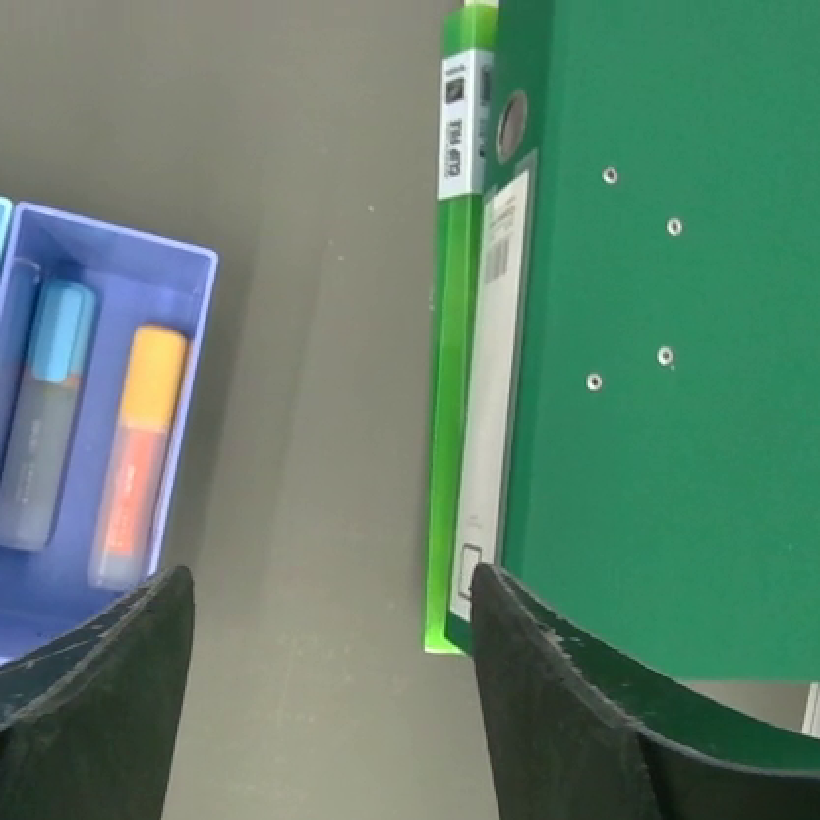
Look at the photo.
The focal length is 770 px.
From where the picture was taken, the green binder @ <728, 398> is about 0.317 metres away.
Only counting the approach direction, the purple bin @ <2, 600> is forward of the fingertip plane by 0.100 metres.
With respect to the fingers, the orange highlighter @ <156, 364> is located on the left.
The side of the gripper that the purple bin @ <2, 600> is on is the left.
From the hand's current position, the green binder @ <728, 398> is to the right.
